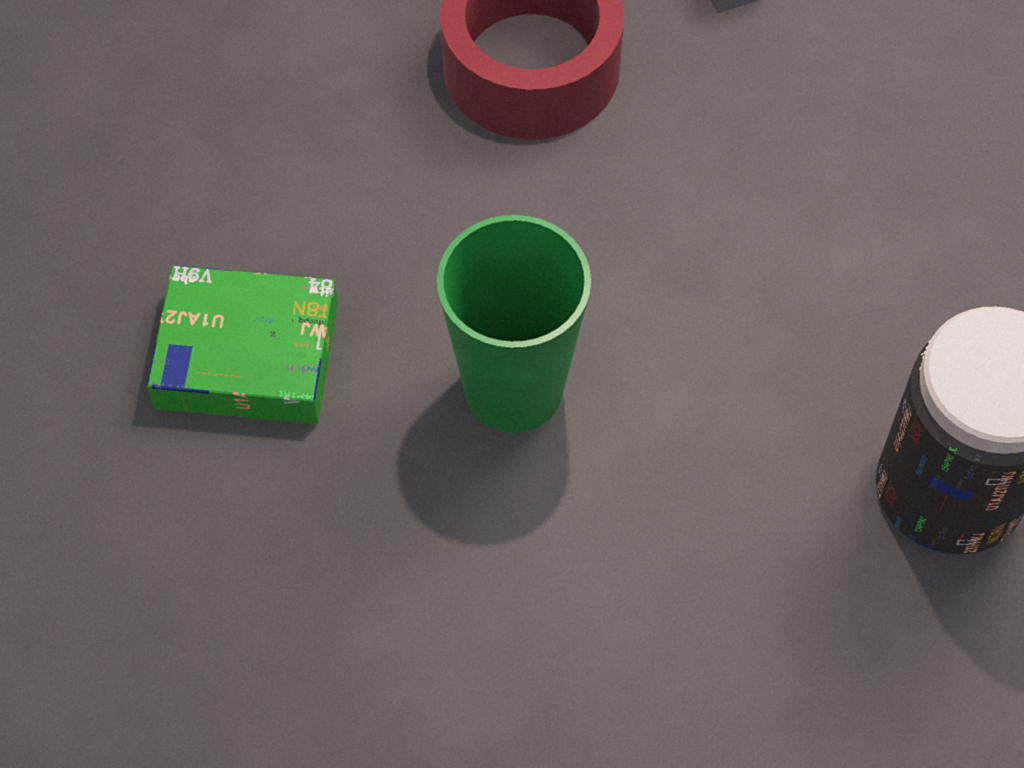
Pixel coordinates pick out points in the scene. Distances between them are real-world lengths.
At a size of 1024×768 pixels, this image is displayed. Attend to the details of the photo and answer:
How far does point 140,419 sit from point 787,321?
1.152 ft

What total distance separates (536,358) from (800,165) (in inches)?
9.92

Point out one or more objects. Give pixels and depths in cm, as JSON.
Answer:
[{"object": "cup", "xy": [514, 303], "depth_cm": 105.2}]

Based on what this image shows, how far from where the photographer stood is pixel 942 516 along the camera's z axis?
0.993 meters

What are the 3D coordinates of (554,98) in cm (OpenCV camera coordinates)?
(2.4, -15.8, 112.1)

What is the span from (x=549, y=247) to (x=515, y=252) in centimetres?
2.1

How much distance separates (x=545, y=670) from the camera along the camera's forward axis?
1004 mm

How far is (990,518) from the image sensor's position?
98.9 centimetres

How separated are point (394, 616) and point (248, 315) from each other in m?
0.180

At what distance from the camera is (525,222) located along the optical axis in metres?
0.994

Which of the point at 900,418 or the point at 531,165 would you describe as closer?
the point at 900,418

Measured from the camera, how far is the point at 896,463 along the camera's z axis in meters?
0.997

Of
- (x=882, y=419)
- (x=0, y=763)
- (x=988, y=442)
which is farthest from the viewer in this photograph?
(x=882, y=419)

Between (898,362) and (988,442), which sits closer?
(988,442)

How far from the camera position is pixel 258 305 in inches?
42.17

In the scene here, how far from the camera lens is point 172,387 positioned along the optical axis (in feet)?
3.440

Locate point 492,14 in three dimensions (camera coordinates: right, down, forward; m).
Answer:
(-0.011, -0.216, 1.183)

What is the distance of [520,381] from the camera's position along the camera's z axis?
3.282 feet
